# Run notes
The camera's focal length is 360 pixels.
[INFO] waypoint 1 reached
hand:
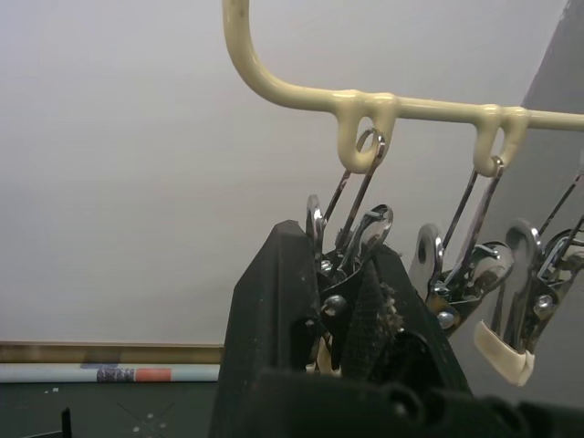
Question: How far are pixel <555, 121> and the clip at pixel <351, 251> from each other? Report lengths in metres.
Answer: 0.125

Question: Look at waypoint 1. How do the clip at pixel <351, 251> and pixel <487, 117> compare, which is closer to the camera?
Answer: clip at pixel <351, 251>

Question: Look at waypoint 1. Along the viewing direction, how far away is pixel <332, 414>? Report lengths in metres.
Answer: 0.046

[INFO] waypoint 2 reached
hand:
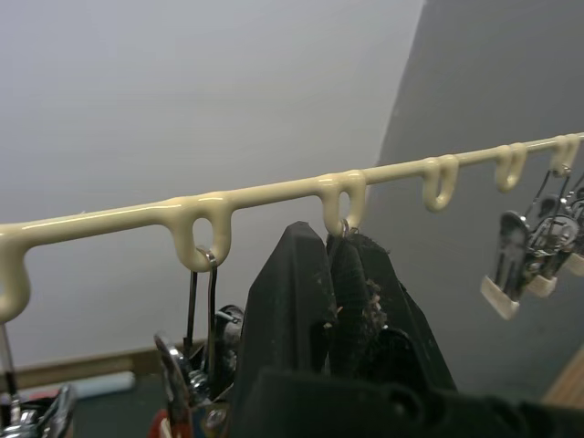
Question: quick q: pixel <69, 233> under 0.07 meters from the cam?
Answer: No

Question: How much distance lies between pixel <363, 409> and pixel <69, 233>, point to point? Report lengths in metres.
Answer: 0.074

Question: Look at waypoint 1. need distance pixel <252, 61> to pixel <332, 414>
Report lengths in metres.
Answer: 0.103

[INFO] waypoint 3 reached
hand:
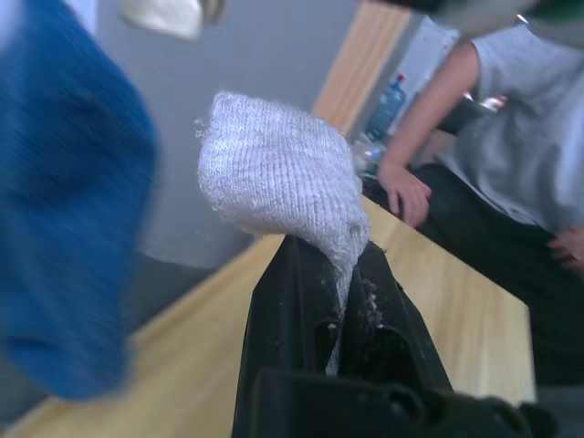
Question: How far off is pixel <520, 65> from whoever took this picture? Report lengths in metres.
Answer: 0.685

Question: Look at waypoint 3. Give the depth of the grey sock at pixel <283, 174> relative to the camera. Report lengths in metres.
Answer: 0.077

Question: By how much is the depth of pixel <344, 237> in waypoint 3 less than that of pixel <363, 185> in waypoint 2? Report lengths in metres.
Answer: 0.043

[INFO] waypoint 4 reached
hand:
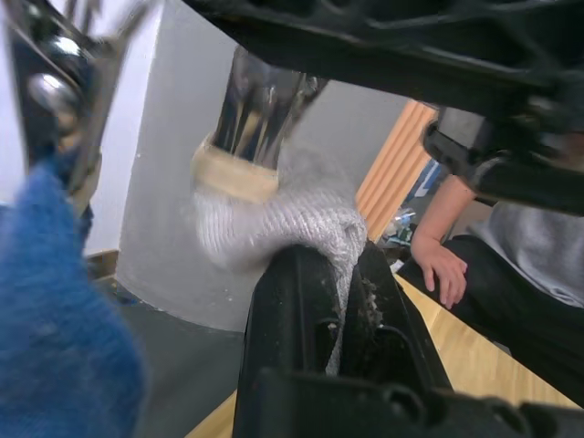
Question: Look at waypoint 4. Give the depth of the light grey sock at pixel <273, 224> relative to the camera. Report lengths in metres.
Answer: 0.074

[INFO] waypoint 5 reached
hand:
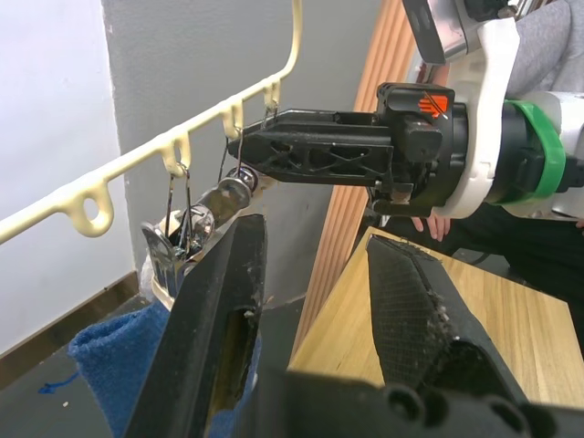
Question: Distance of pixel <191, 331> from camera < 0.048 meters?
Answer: No

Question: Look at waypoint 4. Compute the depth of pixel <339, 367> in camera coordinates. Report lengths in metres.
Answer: 0.066

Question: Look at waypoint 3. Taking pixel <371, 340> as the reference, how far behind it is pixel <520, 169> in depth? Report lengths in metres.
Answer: 0.721

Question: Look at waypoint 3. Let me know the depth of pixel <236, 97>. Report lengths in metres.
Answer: 0.097

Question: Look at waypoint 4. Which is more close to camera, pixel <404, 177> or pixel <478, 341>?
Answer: pixel <404, 177>

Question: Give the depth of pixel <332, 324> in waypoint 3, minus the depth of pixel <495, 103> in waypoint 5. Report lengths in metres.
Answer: -0.078

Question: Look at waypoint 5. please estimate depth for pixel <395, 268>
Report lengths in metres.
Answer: 0.085

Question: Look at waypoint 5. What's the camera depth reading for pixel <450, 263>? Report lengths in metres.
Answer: 0.469

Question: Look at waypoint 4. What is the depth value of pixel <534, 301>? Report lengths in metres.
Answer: 0.822

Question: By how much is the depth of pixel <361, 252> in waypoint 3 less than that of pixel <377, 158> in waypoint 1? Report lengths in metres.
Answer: 0.039

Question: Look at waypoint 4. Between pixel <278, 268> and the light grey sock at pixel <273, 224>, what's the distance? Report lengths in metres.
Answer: 0.010

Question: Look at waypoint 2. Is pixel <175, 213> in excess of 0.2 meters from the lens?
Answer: No

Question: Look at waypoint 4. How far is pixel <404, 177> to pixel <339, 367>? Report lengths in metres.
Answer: 0.319

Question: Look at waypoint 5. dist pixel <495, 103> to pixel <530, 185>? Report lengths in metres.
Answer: 0.037

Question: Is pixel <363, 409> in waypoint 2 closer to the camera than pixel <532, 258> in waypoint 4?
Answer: Yes

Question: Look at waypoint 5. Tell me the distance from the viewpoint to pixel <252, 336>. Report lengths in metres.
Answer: 0.066

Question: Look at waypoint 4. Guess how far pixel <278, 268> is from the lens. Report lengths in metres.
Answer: 0.069

